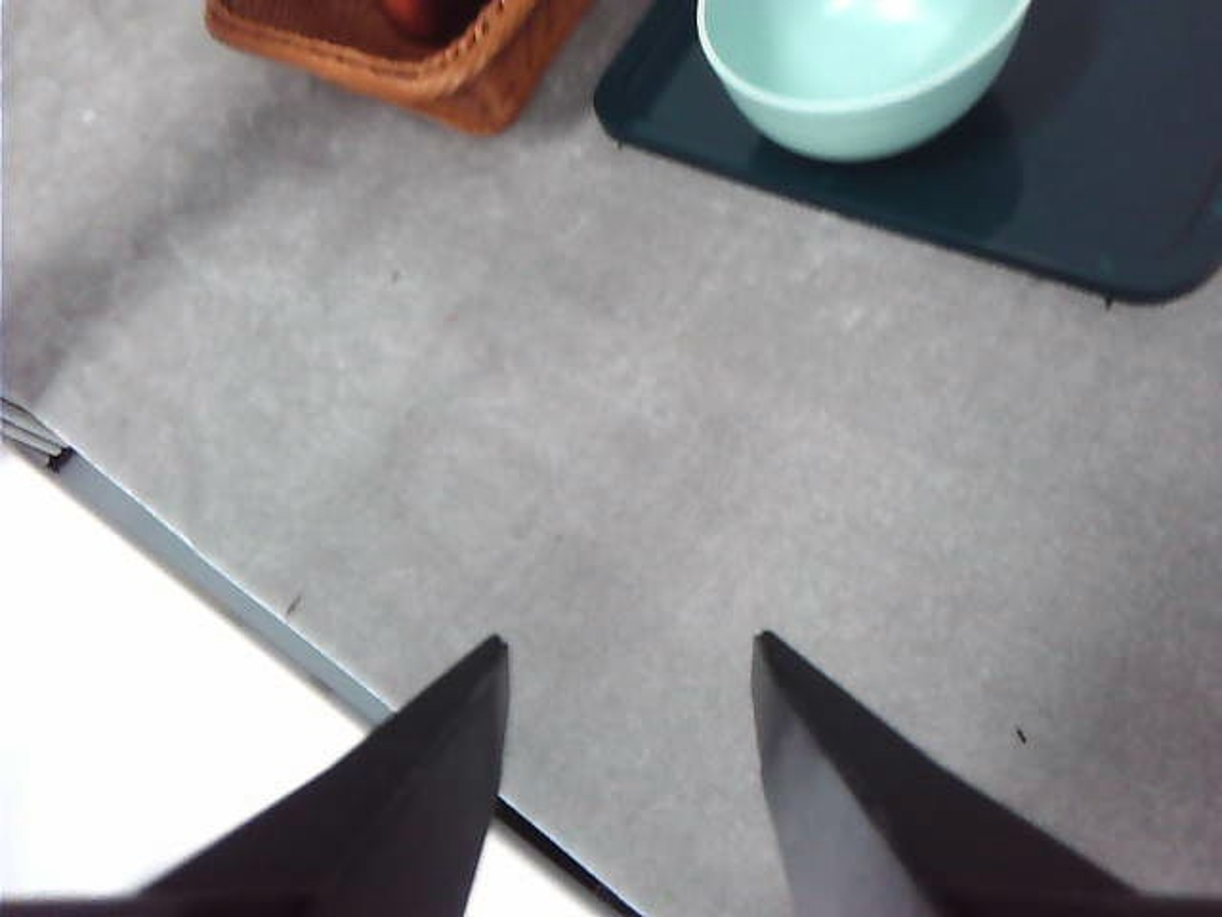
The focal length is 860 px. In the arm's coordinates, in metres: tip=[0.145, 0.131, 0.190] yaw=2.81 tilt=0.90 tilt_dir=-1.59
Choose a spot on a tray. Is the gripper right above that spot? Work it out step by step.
Tray: at (1079, 176)
Spot straight below the gripper: (823, 790)
Offset right in the image: about 0.114 m
Offset up in the image: about 0.207 m
Image right, in the arm's axes = (cos(yaw), sin(yaw)) = (cos(2.81), sin(2.81)) = (-0.946, 0.326)
Image up, in the arm's axes = (-sin(yaw), cos(yaw)) = (-0.326, -0.946)
Move = offset right * image right + offset up * image up = 0.114 * (-0.946, 0.326) + 0.207 * (-0.326, -0.946) = (-0.175, -0.159) m
Target = tip + move = (0.145, 0.131) + (-0.175, -0.159) = (-0.030, -0.028) m
Distance to move = sqrt((-0.175)^2 + (-0.159)^2) = 0.236 m
Lined up (within 0.02 m)? 0.236 >= 0.02, so no
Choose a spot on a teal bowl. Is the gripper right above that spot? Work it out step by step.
Teal bowl: at (850, 81)
Spot straight below the gripper: (823, 790)
Offset right in the image: about 0.040 m
Offset up in the image: about 0.279 m
Image right, in the arm's axes = (cos(yaw), sin(yaw)) = (cos(2.81), sin(2.81)) = (-0.946, 0.326)
Image up, in the arm's axes = (-sin(yaw), cos(yaw)) = (-0.326, -0.946)
Move = offset right * image right + offset up * image up = 0.040 * (-0.946, 0.326) + 0.279 * (-0.326, -0.946) = (-0.129, -0.251) m
Target = tip + move = (0.145, 0.131) + (-0.129, -0.251) = (0.016, -0.120) m
Distance to move = sqrt((-0.129)^2 + (-0.251)^2) = 0.282 m
Lined up (within 0.02 m)? 0.282 >= 0.02, so no
